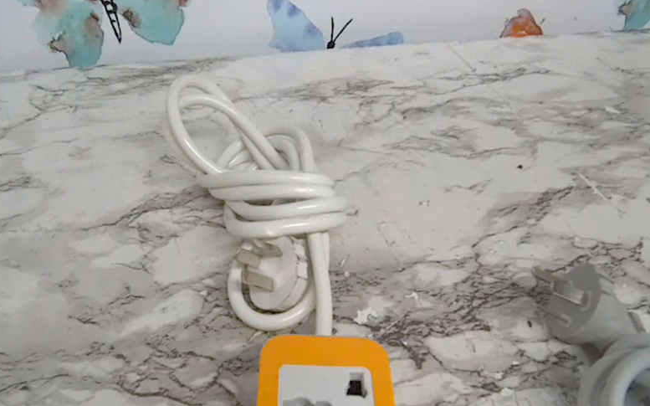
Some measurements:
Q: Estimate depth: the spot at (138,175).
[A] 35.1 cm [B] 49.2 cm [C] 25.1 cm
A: A
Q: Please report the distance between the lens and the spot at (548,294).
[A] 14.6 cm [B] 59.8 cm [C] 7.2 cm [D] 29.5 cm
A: D
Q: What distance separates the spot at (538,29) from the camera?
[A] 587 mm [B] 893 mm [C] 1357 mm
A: A
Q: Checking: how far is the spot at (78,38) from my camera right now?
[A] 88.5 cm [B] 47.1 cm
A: B
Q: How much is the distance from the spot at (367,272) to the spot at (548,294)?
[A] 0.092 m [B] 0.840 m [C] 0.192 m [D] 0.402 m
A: A
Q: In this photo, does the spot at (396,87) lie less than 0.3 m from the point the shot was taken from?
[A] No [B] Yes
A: A
